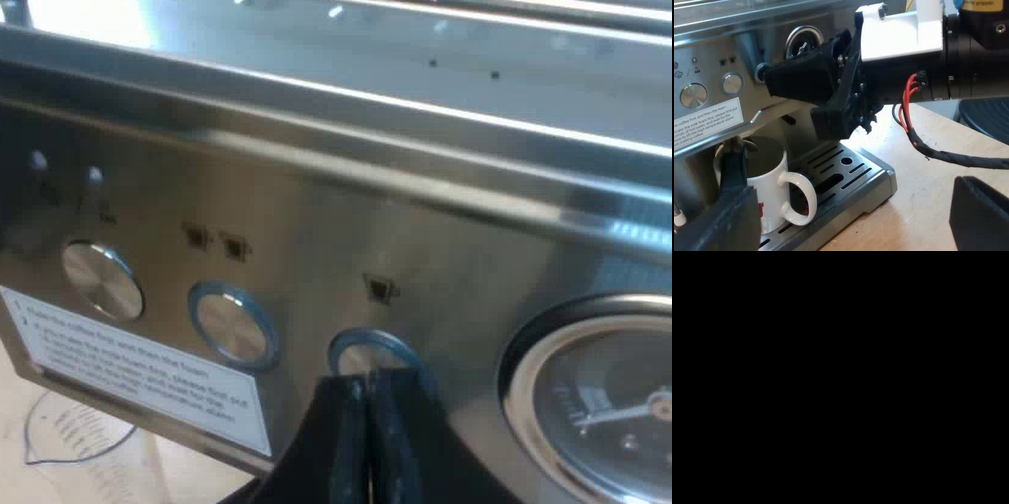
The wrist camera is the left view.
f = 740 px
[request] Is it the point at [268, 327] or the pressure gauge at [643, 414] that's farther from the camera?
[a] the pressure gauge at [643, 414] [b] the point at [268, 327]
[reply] b
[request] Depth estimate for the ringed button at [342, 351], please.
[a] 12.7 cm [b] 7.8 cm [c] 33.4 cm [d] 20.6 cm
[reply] a
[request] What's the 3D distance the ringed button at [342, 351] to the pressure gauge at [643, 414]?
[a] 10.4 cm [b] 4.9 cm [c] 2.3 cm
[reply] b
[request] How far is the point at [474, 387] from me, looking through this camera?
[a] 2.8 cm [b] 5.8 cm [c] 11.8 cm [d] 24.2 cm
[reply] c
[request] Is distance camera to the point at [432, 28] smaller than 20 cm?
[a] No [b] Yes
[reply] b
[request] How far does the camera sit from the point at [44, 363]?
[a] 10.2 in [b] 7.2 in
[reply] b
